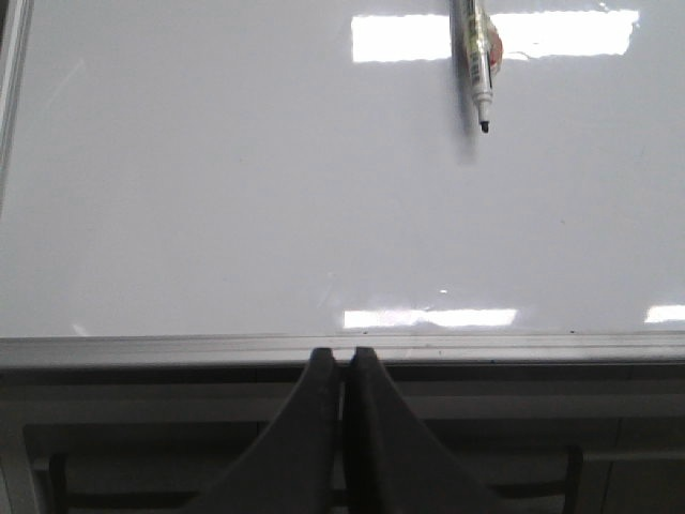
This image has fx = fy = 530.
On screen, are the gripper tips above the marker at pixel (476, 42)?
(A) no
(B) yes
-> A
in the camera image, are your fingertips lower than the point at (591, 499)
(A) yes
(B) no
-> B
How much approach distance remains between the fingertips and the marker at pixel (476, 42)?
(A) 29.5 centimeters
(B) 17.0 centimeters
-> A
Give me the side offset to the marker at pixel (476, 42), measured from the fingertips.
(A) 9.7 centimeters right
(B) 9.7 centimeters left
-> A
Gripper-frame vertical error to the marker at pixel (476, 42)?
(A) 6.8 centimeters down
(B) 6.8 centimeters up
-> B
